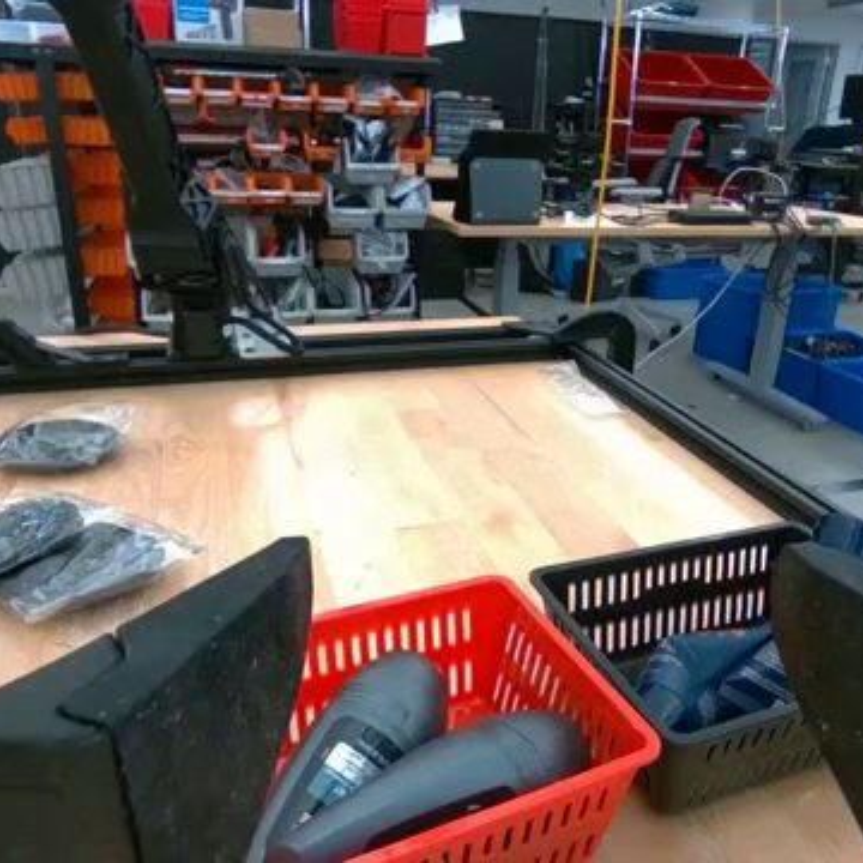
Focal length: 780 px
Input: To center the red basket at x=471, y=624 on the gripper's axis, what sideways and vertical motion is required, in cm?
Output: Left by 0.7 centimeters, down by 13.3 centimeters
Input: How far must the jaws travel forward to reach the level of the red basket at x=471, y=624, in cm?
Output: Approx. 18.0 centimeters
